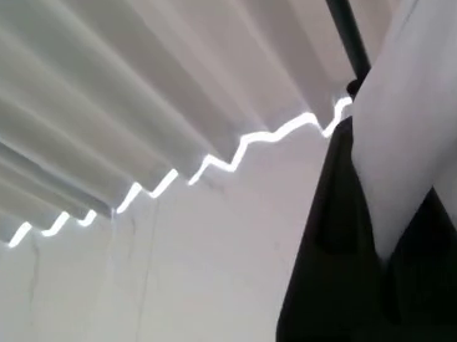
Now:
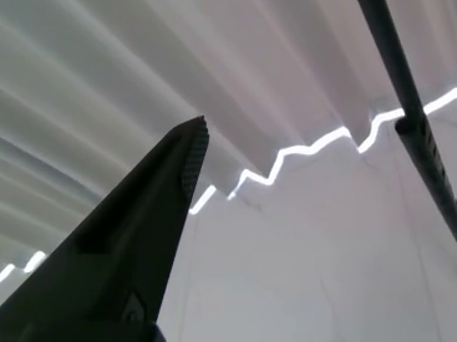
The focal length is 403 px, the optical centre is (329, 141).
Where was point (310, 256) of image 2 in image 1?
[273, 238]
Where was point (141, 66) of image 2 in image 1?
[102, 45]
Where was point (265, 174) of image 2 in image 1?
[228, 160]
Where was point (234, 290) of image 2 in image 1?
[197, 273]
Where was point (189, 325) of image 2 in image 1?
[150, 308]
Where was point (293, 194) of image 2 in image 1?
[257, 179]
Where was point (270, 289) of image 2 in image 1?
[233, 270]
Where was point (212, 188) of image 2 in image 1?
[174, 172]
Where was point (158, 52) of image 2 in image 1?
[121, 32]
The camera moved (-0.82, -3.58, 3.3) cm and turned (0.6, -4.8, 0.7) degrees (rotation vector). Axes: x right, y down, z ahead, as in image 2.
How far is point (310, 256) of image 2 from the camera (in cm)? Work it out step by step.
In image 1: (273, 238)
Lens distortion: small
Corrected for the turn = (273, 238) rotated by (-0.6, 4.8, -0.7) degrees = (308, 242)
Disparity in y = 242 - 256 = -14 px
Pixels from centre = 242 - 141 = 101 px
Depth = (focal length * move down - pixels from centre * move ahead) / disparity = (403 * (-3.58) - 101 * 3.3) / (-14) = (-1442.74 - 333.3) / (-14) = -1776.04 / (-14) = 126.9 cm
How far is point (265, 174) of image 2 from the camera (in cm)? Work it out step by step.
In image 1: (228, 160)
Lens distortion: small
Corrected for the turn = (228, 160) rotated by (-0.6, 4.8, -0.7) degrees = (263, 165)
Disparity in y = 165 - 174 = -9 px, too small to triangulate
Depth by eye: about 149.2 cm
